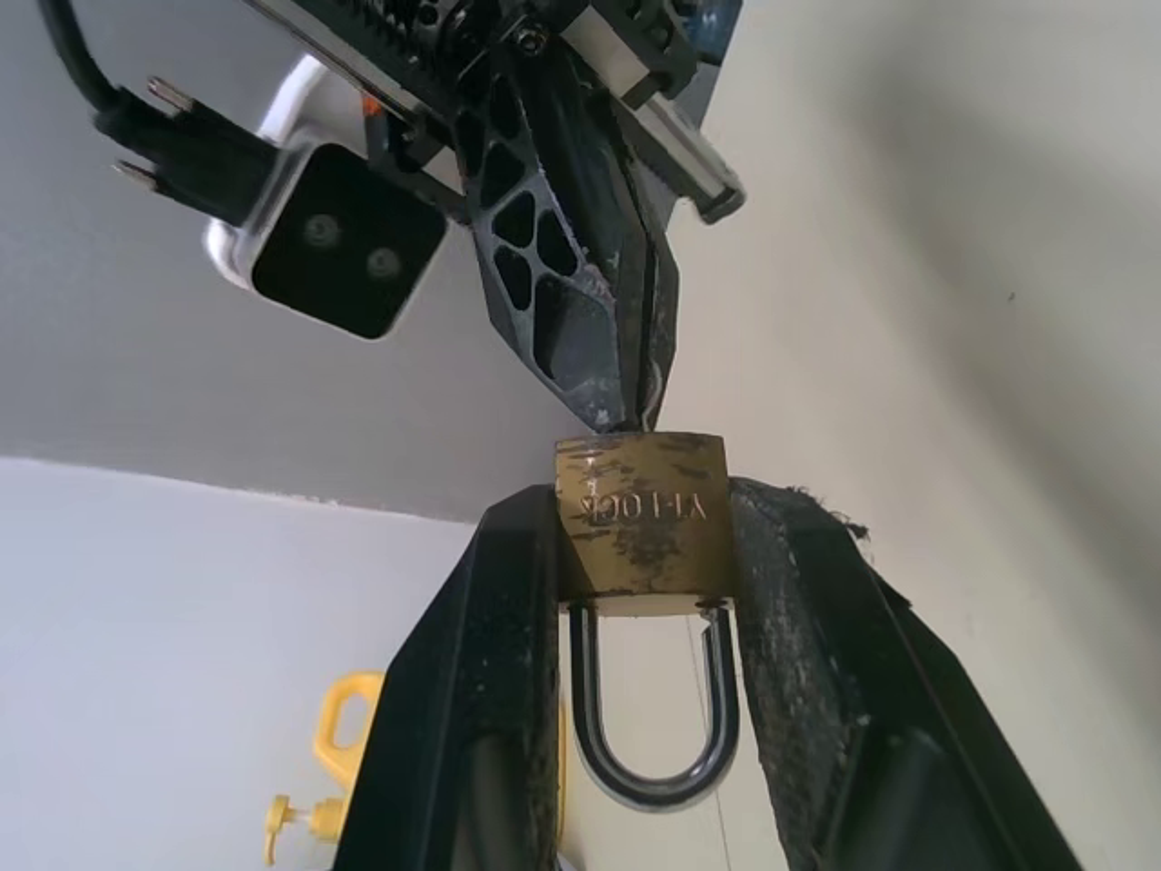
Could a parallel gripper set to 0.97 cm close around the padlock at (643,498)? no
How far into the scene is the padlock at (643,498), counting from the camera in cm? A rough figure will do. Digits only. 9
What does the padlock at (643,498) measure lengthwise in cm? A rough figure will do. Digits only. 5
